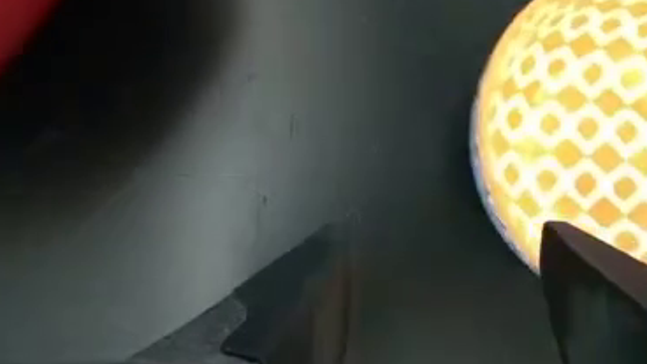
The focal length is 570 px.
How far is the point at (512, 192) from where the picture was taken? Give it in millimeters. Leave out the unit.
172
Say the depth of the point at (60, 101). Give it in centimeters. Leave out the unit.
22.6
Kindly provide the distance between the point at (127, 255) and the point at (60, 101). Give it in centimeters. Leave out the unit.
6.4
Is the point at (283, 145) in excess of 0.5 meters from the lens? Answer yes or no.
no
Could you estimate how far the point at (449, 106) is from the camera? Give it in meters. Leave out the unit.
0.219
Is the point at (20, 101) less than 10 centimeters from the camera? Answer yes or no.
no
